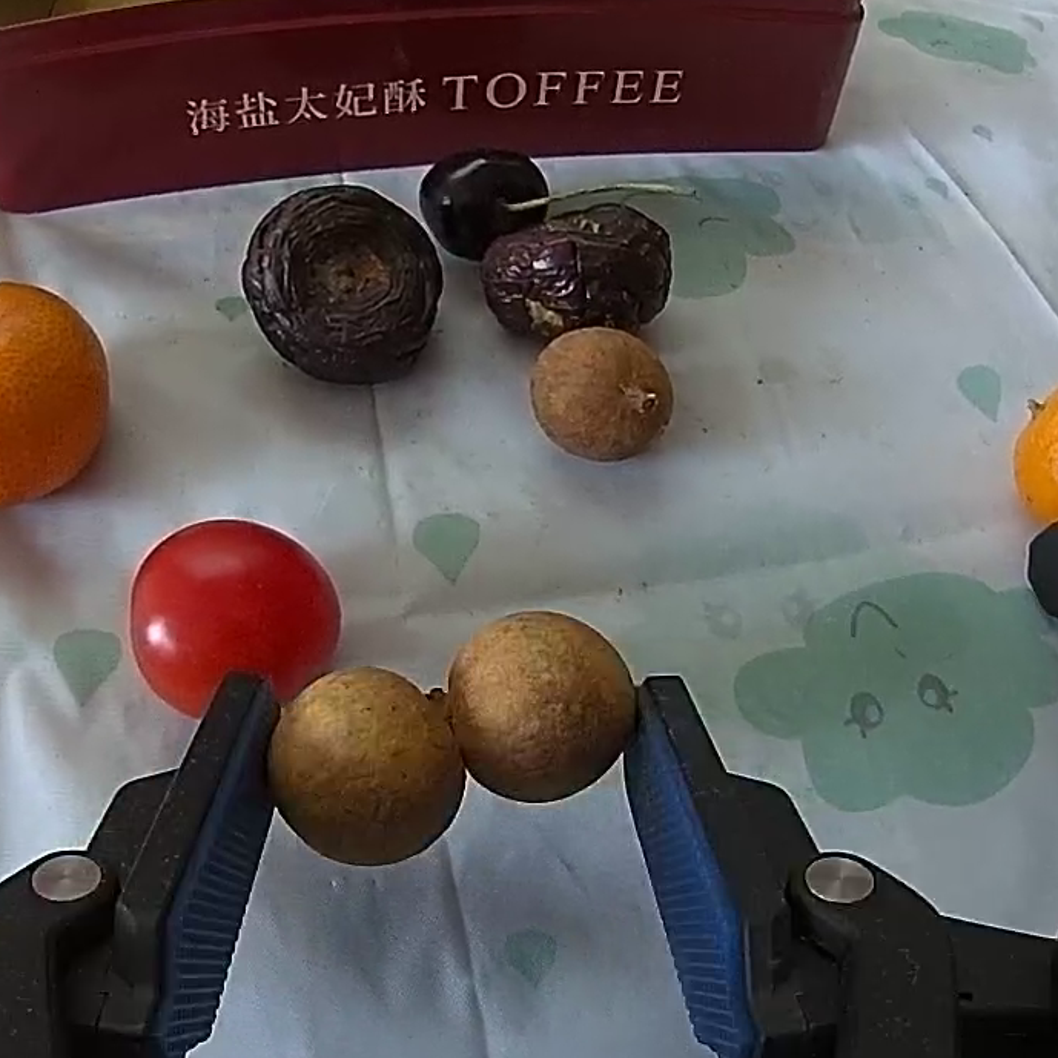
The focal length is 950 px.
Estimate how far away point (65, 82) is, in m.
0.19
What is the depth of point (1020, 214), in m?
0.23
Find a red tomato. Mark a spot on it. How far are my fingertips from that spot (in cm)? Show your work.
Where the fingertips would meet: at (450, 697), depth ~ 13.1 cm
Red tomato: at (226, 593), depth ~ 12.9 cm
Ahead = object depth - fingertip depth = 12.9 - 13.1 = -0.2 cm
Right of the fingertips ~ -3.1 cm
Down from the fingertips ~ -1.5 cm
Straight-line distance = sqrt(ahead**2 + right**2 + down**2) = sqrt((-0.2)**2 + (-3.1)**2 + (-1.5)**2) = 3.4 cm
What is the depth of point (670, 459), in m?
0.17
